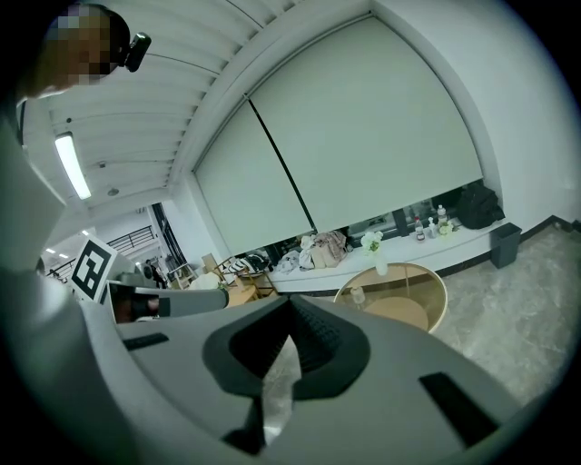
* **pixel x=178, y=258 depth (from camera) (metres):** 4.66
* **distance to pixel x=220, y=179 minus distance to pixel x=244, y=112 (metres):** 0.59
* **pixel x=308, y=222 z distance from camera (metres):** 1.49
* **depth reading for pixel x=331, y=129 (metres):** 1.06
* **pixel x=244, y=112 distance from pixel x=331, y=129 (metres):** 1.19
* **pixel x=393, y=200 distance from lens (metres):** 1.00
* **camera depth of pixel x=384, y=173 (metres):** 0.97
